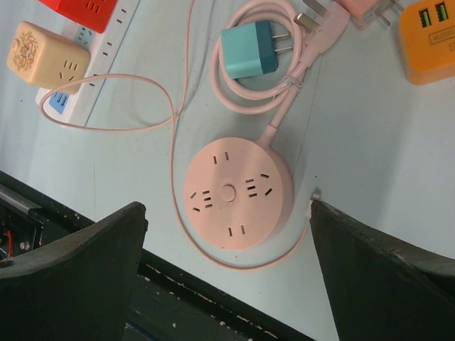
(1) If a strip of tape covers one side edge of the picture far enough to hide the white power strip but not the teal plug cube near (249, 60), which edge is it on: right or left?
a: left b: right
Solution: a
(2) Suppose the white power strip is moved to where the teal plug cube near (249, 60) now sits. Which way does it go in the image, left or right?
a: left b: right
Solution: b
